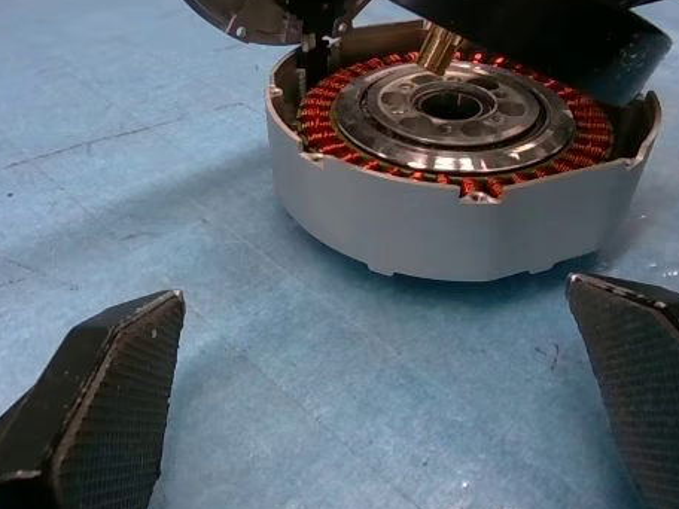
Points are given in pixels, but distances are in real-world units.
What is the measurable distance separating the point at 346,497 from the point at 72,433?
5.2cm

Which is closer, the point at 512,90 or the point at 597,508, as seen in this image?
the point at 597,508

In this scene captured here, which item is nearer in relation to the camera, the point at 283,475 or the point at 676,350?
the point at 676,350

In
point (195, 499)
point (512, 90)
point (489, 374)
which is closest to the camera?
point (195, 499)

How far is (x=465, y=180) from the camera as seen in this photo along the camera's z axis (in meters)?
0.126

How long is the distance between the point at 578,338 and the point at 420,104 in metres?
0.066

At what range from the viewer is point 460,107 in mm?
148

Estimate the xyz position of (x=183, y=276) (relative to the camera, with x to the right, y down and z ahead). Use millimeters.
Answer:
(-37, 5, 139)

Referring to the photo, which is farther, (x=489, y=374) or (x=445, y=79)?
(x=445, y=79)

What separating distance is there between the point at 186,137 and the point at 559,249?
0.393ft

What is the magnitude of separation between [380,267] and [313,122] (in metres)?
0.042

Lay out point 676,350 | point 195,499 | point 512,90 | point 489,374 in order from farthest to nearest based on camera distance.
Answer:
point 512,90
point 489,374
point 195,499
point 676,350

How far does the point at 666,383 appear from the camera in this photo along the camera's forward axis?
0.255 feet

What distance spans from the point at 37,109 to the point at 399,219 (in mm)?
151

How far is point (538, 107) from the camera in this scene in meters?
0.142

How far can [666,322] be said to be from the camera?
78 mm

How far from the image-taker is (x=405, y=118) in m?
0.141

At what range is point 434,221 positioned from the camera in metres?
0.117

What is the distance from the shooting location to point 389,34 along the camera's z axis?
17.2 centimetres

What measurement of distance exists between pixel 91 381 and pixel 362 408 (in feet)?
0.187

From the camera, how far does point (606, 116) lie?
14.7 cm

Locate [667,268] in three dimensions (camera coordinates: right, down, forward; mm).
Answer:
(80, 3, 145)

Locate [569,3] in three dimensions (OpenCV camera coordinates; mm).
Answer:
(36, -40, 91)
